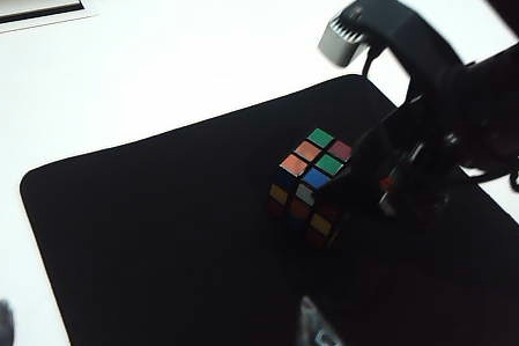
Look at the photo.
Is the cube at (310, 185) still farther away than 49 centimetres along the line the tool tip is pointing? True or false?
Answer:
false
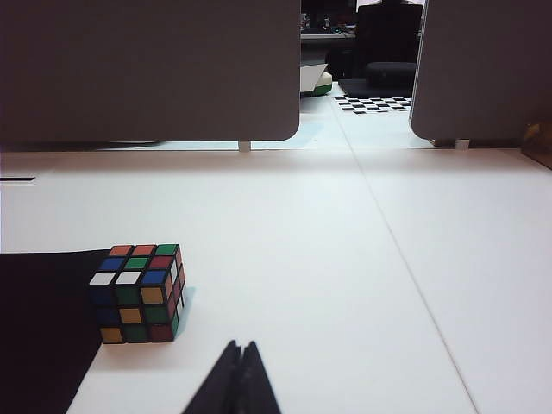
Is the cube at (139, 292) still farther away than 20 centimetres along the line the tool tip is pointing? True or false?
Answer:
false
